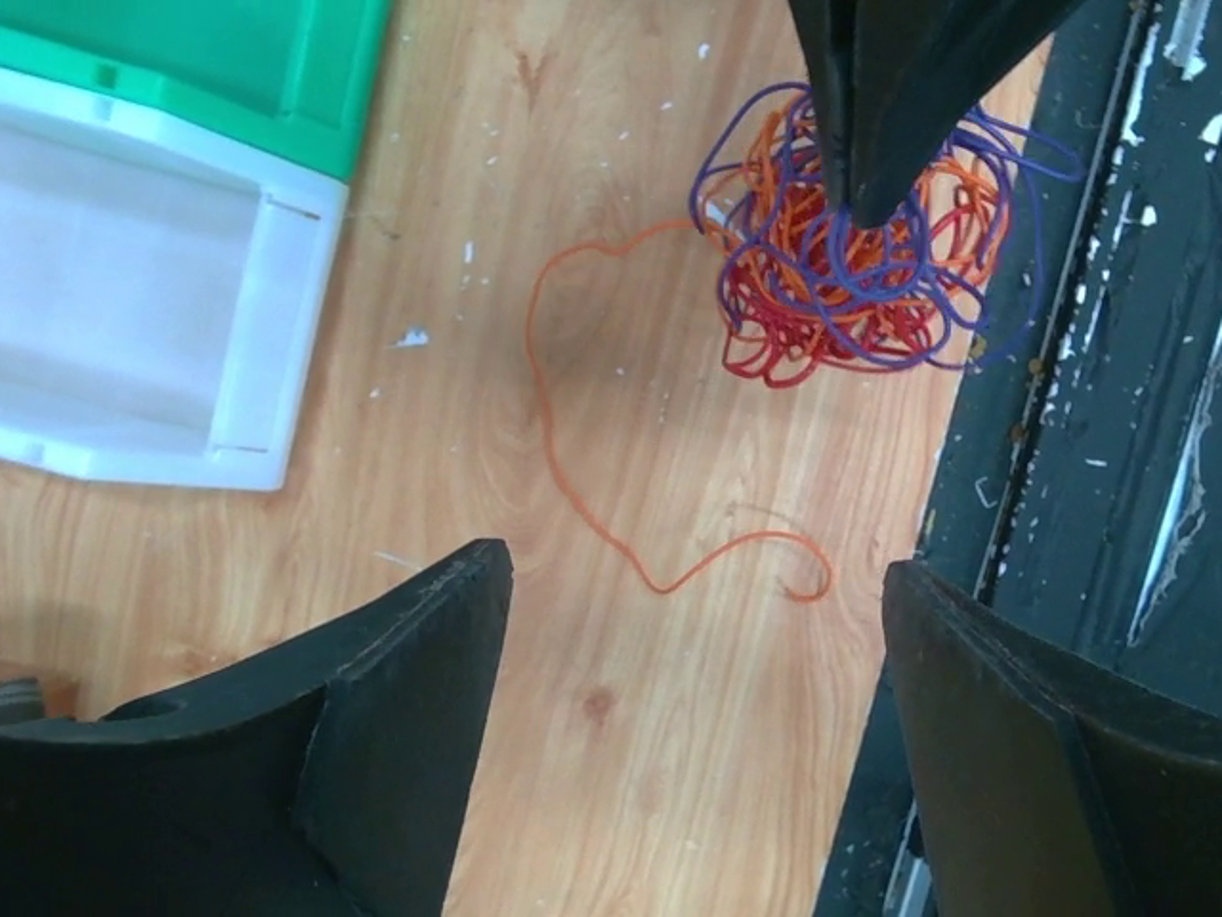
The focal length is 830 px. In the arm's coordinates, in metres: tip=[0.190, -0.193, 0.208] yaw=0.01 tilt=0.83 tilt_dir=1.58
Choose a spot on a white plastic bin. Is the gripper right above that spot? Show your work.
White plastic bin: at (107, 243)
Spot straight below the gripper: (702, 488)
Offset right in the picture ≈ -0.245 m
Offset up in the picture ≈ 0.097 m
Picture right, in the arm's axes = (cos(yaw), sin(yaw)) = (cos(0.01), sin(0.01)) = (1.000, 0.010)
Picture up, in the arm's axes = (-sin(yaw), cos(yaw)) = (-0.010, 1.000)
Move = offset right × picture right + offset up × picture up = -0.245 × (1.000, 0.010) + 0.097 × (-0.010, 1.000) = (-0.246, 0.095) m
Goal = tip + move = (0.190, -0.193) + (-0.246, 0.095) = (-0.056, -0.098) m
Length of the move = √((-0.246)² + 0.095²) = 0.264 m
Lined up (within 0.02 m)? 0.264 ≥ 0.02, so no
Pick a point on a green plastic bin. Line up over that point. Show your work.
Green plastic bin: at (252, 67)
Spot straight below the gripper: (702, 488)
Offset right in the picture ≈ -0.183 m
Offset up in the picture ≈ 0.168 m
Picture right, in the arm's axes = (cos(yaw), sin(yaw)) = (cos(0.01), sin(0.01)) = (1.000, 0.010)
Picture up, in the arm's axes = (-sin(yaw), cos(yaw)) = (-0.010, 1.000)
Move = offset right × picture right + offset up × picture up = -0.183 × (1.000, 0.010) + 0.168 × (-0.010, 1.000) = (-0.185, 0.166) m
Goal = tip + move = (0.190, -0.193) + (-0.185, 0.166) = (0.005, -0.027) m
Length of the move = √((-0.185)² + 0.166²) = 0.249 m
Lined up before the move (within 0.02 m)? 0.249 ≥ 0.02, so no
